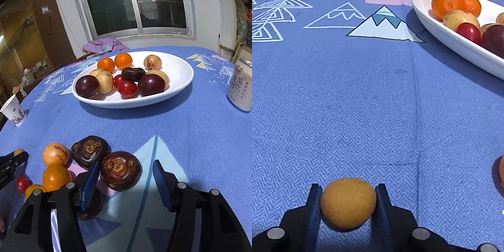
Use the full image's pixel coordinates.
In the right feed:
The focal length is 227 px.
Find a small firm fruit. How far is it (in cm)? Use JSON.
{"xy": [348, 203], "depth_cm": 10.4}
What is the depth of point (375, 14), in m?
0.282
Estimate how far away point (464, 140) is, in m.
0.151
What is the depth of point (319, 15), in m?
0.285
